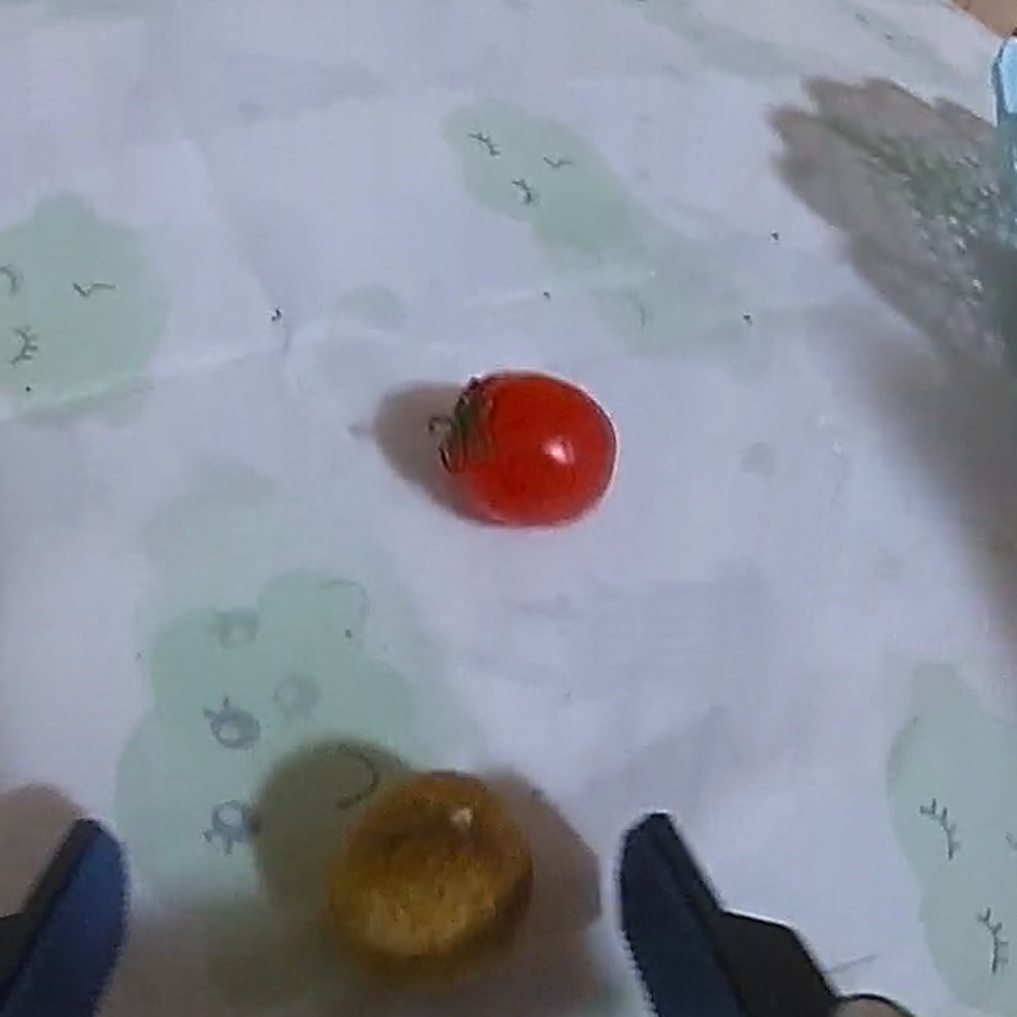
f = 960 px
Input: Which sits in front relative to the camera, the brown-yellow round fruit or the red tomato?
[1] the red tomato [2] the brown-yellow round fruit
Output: [2]
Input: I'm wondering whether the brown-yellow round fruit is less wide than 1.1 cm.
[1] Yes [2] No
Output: [2]
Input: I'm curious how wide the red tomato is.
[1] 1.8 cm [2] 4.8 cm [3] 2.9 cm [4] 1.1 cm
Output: [3]
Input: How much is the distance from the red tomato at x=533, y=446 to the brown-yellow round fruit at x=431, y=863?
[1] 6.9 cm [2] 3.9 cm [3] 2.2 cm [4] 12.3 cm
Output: [1]
